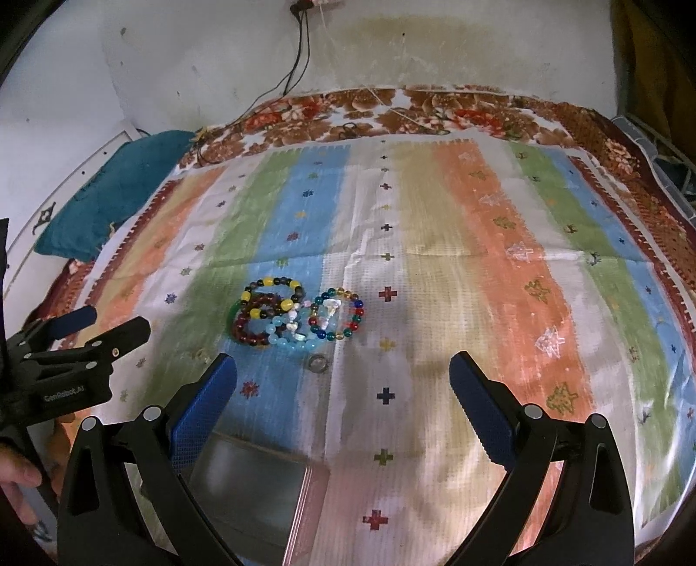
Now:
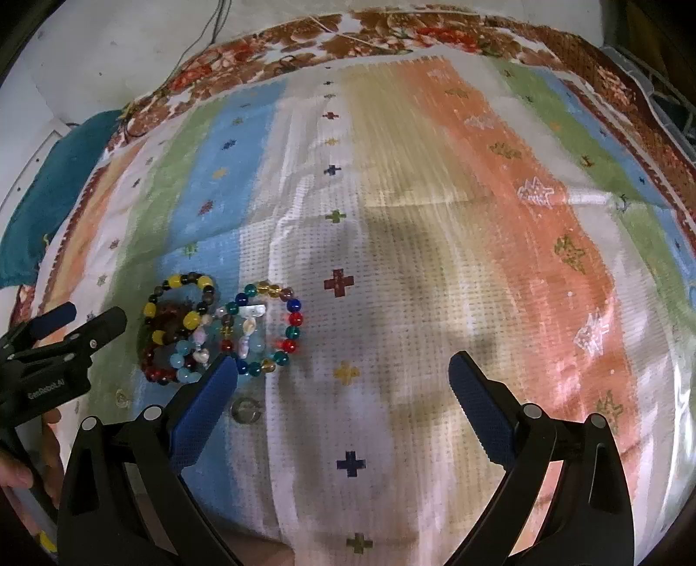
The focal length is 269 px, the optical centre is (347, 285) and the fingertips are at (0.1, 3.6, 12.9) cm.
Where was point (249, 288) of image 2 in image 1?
[331, 290]
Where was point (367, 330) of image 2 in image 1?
[402, 321]
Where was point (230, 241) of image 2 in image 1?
[315, 262]
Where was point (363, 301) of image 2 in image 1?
[401, 305]
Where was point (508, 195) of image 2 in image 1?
[498, 253]
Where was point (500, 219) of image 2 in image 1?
[489, 267]
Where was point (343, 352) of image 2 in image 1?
[387, 332]
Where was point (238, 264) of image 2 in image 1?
[320, 276]
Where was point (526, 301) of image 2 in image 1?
[500, 315]
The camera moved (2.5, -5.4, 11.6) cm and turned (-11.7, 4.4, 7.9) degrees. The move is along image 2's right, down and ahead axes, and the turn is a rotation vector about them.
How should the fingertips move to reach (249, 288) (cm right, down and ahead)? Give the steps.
In image 1: (331, 290)
Lens distortion: too large to triangulate
Depth by eye: about 18.2 cm
Right of the camera: about -6.9 cm
Down from the camera: about 0.3 cm
From the fingertips = (right, down, depth) - fingertips = (-6.9, 0.3, 18.2) - (0.1, 3.6, 12.9) = (-7.0, -3.3, 5.3) cm
Between the fingers? no
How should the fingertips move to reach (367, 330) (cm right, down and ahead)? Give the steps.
In image 1: (402, 321)
Lens distortion: small
Without the rotation = (402, 321) rotated by (11.7, -4.4, -7.9) degrees = (381, 260)
Disparity in y = 260 - 330 = -70 px
Pixels from centre = 260 - 285 = -25 px
Depth = (focal length * move down - pixels from centre * move ahead) / disparity = (269 * (-5.4) - (-25) * 11.6) / (-70) = (-1452.6 - (-290)) / (-70) = -1162.6 / (-70) = 16.6 cm
Right of the camera = (x - centre x) * depth / focal length = (367 - 347) * 16.6 / 269 = 1.2 cm
Down from the camera = (y - centre y) * depth / focal length = (330 - 285) * 16.6 / 269 = 2.8 cm
From the fingertips = (right, down, depth) - fingertips = (1.2, 2.8, 16.6) - (0.1, 3.6, 12.9) = (1.1, -0.8, 3.7) cm
Between the fingers? no
